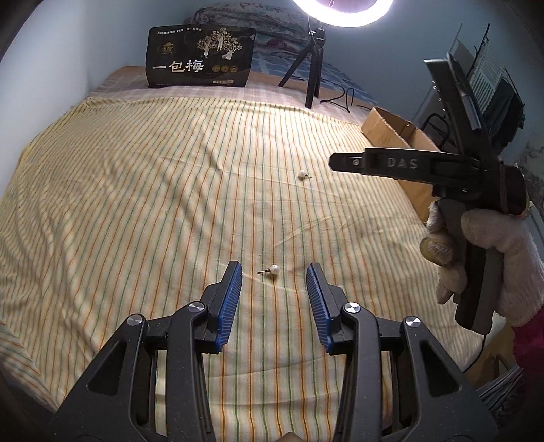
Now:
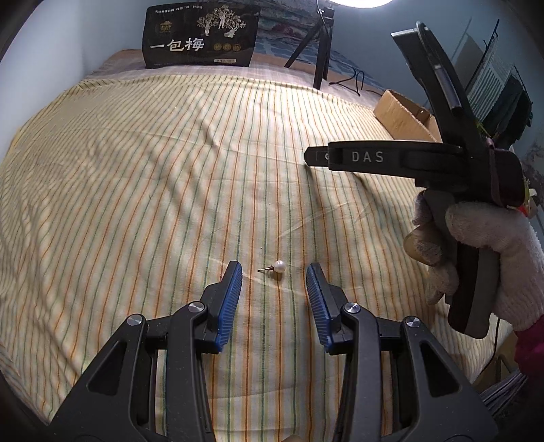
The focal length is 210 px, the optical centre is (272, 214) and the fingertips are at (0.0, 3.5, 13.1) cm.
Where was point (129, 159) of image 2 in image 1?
[144, 180]
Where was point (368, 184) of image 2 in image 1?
[351, 199]
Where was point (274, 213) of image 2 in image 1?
[270, 226]
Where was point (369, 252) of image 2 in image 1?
[350, 257]
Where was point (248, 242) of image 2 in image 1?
[249, 251]
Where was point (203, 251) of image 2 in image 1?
[214, 258]
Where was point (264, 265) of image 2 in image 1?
[262, 268]
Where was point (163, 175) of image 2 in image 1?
[176, 195]
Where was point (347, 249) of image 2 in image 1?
[331, 255]
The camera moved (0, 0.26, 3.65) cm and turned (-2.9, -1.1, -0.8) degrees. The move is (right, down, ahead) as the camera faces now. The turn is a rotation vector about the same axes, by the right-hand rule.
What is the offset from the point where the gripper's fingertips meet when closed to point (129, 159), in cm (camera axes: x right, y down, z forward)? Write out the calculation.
Same point in image 1: (144, 180)
Lens distortion: too large to triangulate
Depth: about 15.4 cm
Right of the camera: about -13.1 cm
Down from the camera: about -5.0 cm
Offset = (right, down, depth) - fingertips = (-13.1, -5.0, 15.4) - (0.0, 3.5, 13.1) = (-13.1, -8.5, 2.3) cm
Is that point where the fingertips would close? no
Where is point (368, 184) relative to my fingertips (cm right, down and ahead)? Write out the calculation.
Same point in image 1: (351, 199)
Lens distortion: too large to triangulate
Depth: about 20.7 cm
Right of the camera: about 10.2 cm
Down from the camera: about -3.2 cm
Offset = (right, down, depth) - fingertips = (10.2, -3.2, 20.7) - (0.0, 3.5, 13.1) = (10.2, -6.7, 7.6) cm
Is that point where the fingertips would close? no
